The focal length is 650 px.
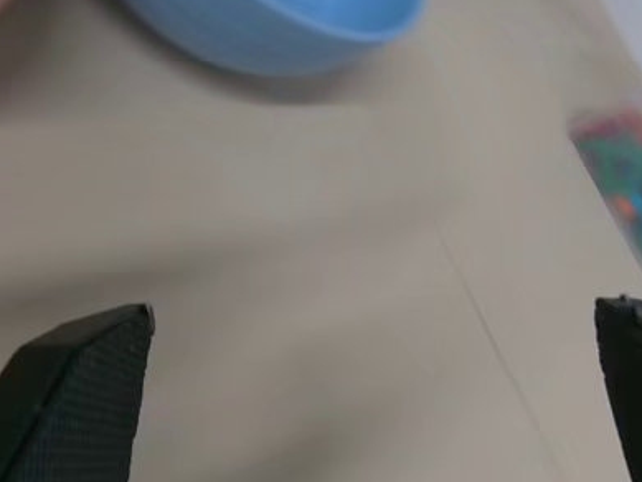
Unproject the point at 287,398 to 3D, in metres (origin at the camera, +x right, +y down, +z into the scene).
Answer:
(-0.011, 0.051, 0.211)

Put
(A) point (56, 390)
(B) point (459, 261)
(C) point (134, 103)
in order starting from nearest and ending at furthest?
1. (A) point (56, 390)
2. (C) point (134, 103)
3. (B) point (459, 261)

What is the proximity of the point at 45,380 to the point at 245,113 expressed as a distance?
19.5 cm

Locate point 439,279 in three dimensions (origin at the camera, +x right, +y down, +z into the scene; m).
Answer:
(0.054, 0.018, 0.294)

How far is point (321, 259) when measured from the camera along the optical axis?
24.9cm

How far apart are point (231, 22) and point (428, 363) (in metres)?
0.151

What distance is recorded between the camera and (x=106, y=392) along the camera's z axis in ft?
0.264

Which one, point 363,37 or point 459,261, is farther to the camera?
point 459,261

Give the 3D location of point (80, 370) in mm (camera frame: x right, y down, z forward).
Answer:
(-27, 15, 73)

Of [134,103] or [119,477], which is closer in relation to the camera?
[119,477]

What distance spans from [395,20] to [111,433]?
225 millimetres

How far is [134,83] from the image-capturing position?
0.224 metres

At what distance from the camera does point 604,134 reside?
1.404 feet

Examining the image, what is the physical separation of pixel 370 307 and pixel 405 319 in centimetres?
2.0

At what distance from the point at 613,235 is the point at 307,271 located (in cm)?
29.5

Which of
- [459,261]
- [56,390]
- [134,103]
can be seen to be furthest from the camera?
[459,261]

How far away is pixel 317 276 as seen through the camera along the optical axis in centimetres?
24.4

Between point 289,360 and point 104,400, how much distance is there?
5.55 inches

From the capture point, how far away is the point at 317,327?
0.764ft

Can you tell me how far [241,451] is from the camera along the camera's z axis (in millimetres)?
190

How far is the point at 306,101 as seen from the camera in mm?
282

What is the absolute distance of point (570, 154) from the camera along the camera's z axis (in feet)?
1.502
